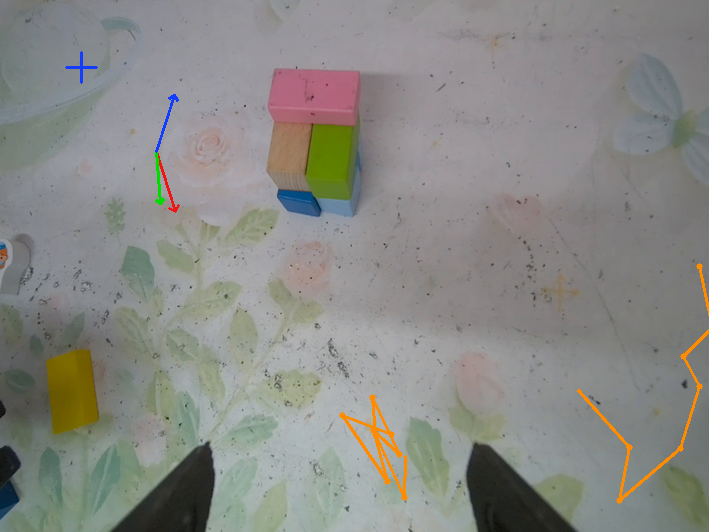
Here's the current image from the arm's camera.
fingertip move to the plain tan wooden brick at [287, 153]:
Left 3.5 centimeters, then up 6.4 centimeters, then forward 17.5 centimeters
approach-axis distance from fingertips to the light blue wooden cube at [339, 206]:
19.5 centimeters
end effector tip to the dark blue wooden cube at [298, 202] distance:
19.4 centimeters
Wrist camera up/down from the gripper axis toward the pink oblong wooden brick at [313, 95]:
Up
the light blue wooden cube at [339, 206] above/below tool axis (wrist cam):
Up 2.3 centimeters
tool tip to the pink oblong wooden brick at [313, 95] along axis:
17.6 centimeters
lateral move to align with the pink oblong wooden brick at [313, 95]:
Left 1.5 centimeters
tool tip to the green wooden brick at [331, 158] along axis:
16.7 centimeters
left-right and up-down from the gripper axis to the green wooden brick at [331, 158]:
Left 0.4 centimeters, then up 6.2 centimeters
